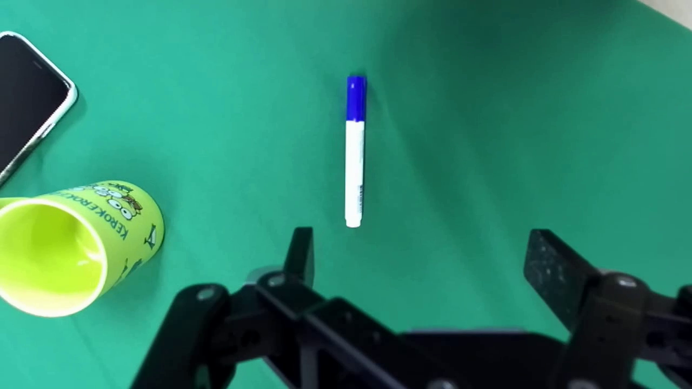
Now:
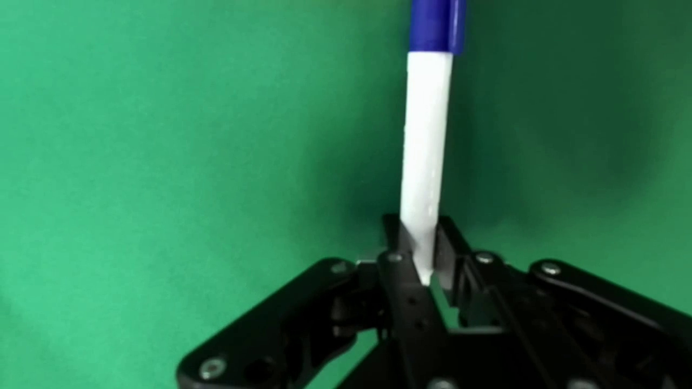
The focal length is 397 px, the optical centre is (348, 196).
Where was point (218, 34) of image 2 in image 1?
[292, 109]
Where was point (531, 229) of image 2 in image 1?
[431, 198]
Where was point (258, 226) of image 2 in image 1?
[303, 194]
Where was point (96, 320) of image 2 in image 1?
[220, 242]
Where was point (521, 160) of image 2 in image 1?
[424, 165]
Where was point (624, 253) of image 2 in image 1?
[476, 212]
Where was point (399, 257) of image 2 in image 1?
on the gripper
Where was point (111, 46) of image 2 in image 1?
[247, 113]
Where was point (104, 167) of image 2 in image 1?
[236, 165]
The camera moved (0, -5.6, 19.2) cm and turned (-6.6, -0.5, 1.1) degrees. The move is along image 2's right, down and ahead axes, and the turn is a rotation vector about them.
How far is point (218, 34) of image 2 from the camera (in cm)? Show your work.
In image 1: (292, 109)
Lens distortion: small
Corrected for the turn = (292, 109) rotated by (6.6, 0.5, -1.1) degrees = (292, 61)
Disparity in x = 292 - 218 = 74 px
Pixels from centre = 292 - 348 = -56 px
Depth = (focal length · move right - pixels from centre · move ahead) / disparity = (397 · 0 - (-56) · 19.2) / 74 = (0 - (-1075.2)) / 74 = 1075.2 / 74 = 14.5 cm
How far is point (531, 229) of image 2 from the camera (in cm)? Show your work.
In image 1: (431, 198)
Lens distortion: small
Corrected for the turn = (431, 198) rotated by (6.6, 0.5, -1.1) degrees = (435, 150)
Disparity in x = 435 - 531 = -96 px
Pixels from centre = 435 - 348 = 87 px
Depth = (focal length · move right - pixels from centre · move ahead) / disparity = (397 · 0 - 87 · 19.2) / (-96) = (0 - 1670.4) / (-96) = -1670.4 / (-96) = 17.4 cm
